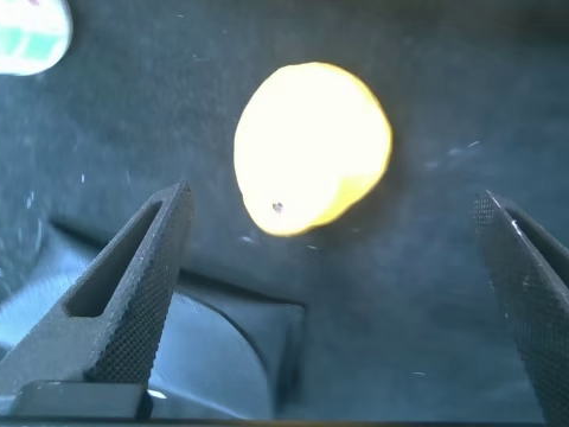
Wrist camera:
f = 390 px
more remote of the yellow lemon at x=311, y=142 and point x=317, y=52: point x=317, y=52
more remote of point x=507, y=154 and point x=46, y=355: point x=507, y=154
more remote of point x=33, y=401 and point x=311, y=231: point x=311, y=231
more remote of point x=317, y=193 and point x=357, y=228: point x=357, y=228
